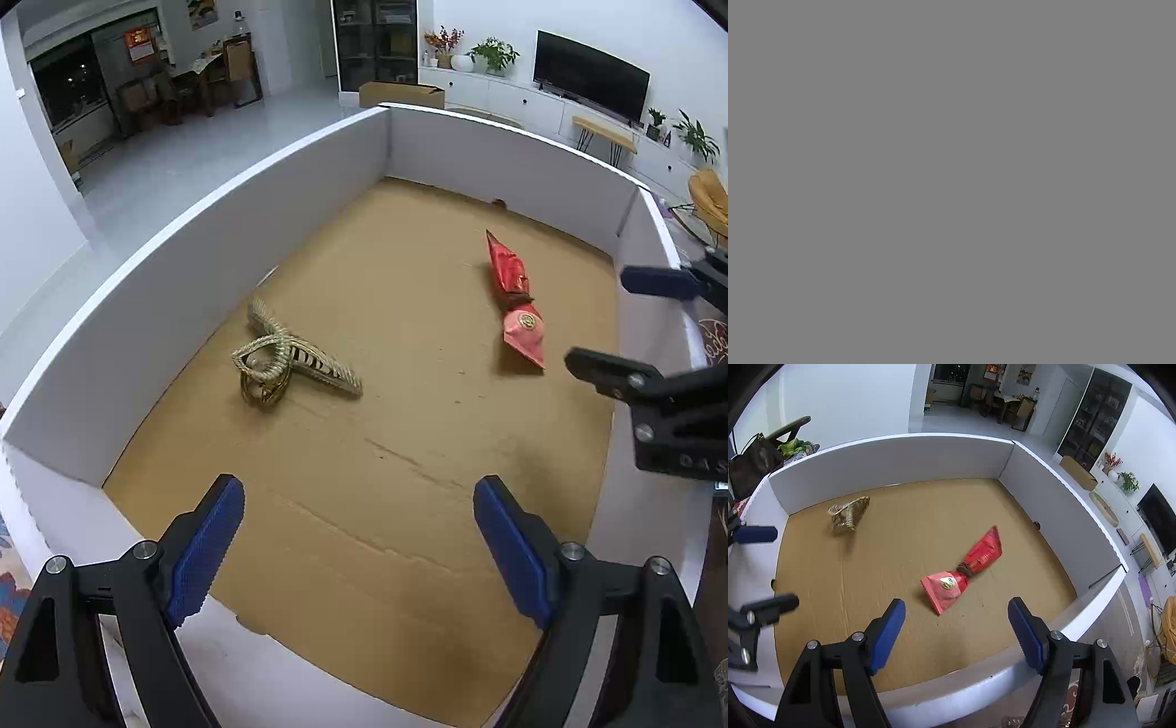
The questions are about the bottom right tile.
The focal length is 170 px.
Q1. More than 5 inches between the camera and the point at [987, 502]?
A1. Yes.

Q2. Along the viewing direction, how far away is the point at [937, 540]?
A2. Approx. 20.6 centimetres.

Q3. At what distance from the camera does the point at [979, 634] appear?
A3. Approx. 15.9 centimetres.

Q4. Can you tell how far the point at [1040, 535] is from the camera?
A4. Approx. 25.2 centimetres.

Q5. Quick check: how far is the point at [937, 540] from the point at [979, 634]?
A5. Approx. 11.8 centimetres.

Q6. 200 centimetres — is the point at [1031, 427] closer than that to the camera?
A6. No.

